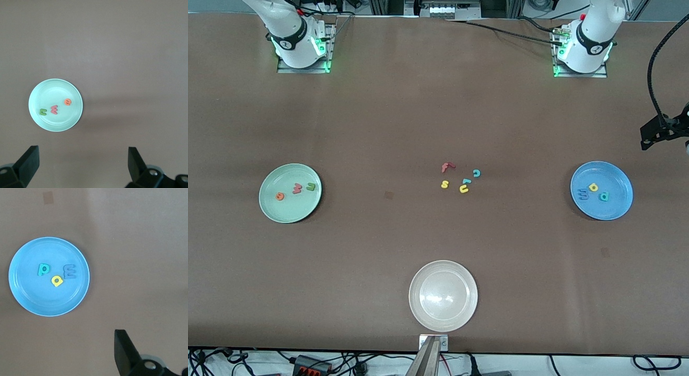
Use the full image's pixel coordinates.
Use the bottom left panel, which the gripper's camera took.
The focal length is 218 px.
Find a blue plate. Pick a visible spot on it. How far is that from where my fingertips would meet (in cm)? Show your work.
Where the fingertips would meet: at (51, 334), depth ≈ 16.4 cm
Blue plate: at (29, 295), depth ≈ 54.9 cm
Forward = object depth - fingertip depth = 54.9 - 16.4 = 38.5 cm
Right of the fingertips ≈ -8.0 cm
Down from the fingertips ≈ 4.7 cm
Total distance = √(forward² + right² + down²) = √(38.5² + (-8.0)² + 4.7²) = 39.6 cm
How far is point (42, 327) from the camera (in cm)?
56.6
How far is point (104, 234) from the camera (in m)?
0.541
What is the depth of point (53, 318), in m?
0.563
